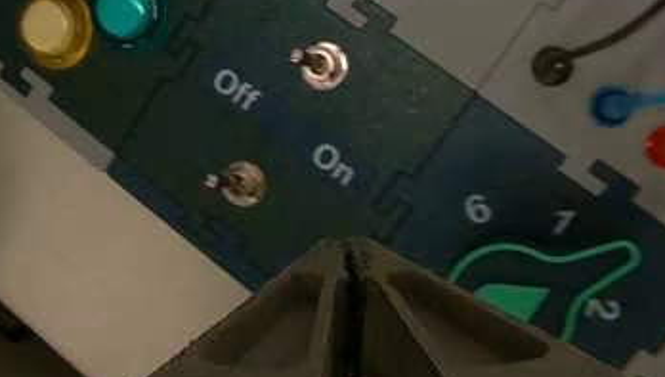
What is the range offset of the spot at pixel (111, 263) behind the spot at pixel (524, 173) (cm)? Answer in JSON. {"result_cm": 13.5}
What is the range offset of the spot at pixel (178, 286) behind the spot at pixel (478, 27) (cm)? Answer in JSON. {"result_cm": 12.8}
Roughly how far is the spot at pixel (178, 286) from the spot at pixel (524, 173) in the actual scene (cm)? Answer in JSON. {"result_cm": 19.6}
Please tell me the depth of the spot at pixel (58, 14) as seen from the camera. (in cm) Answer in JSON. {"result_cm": 30.5}
